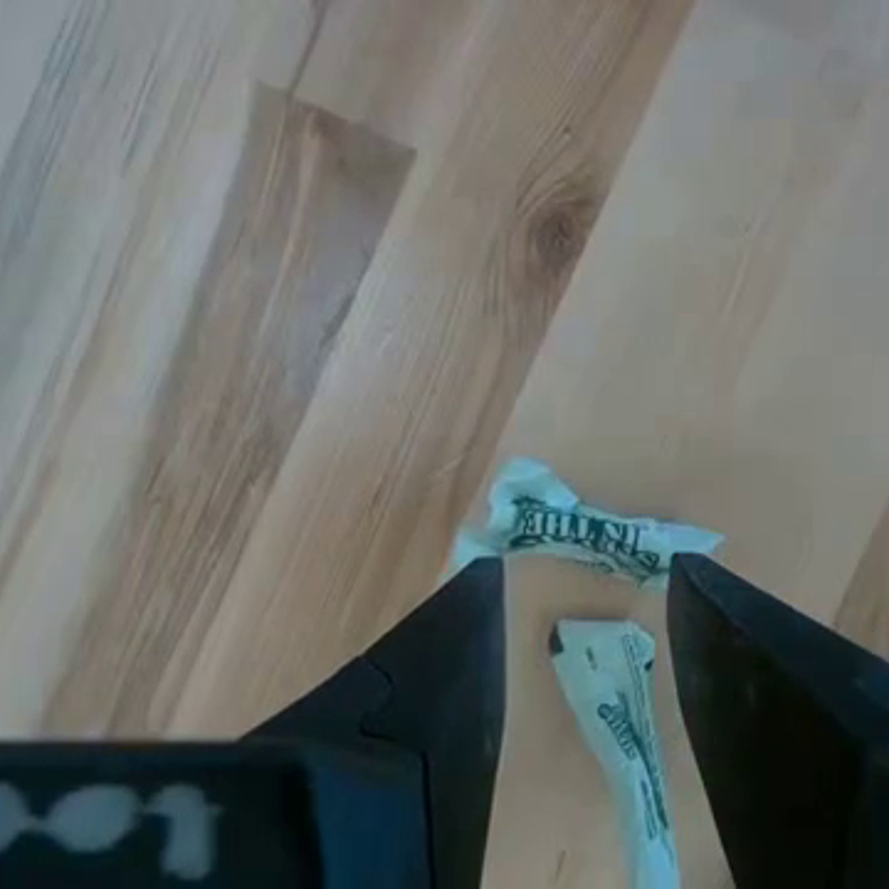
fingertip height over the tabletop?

approx. 0.076 metres

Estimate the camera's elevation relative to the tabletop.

approx. 0.185 metres

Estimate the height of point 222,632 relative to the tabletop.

approx. 0.000 metres

